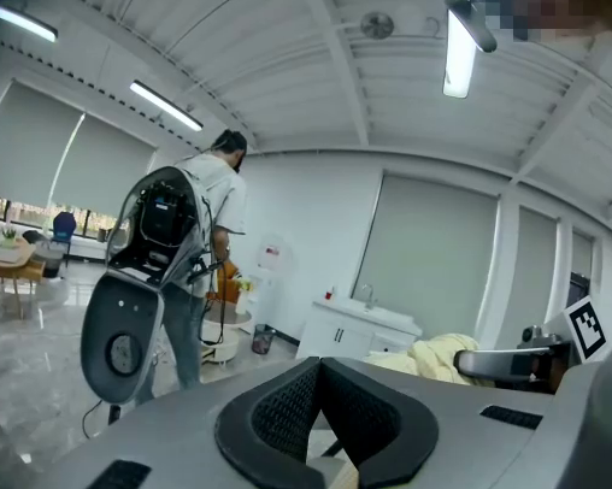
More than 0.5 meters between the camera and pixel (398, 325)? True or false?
true
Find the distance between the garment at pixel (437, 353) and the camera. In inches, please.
about 5.3 inches
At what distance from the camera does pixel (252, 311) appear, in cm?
about 213.2 centimeters
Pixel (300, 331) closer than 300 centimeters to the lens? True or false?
true
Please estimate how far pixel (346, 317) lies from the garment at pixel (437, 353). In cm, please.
about 148.6 centimeters
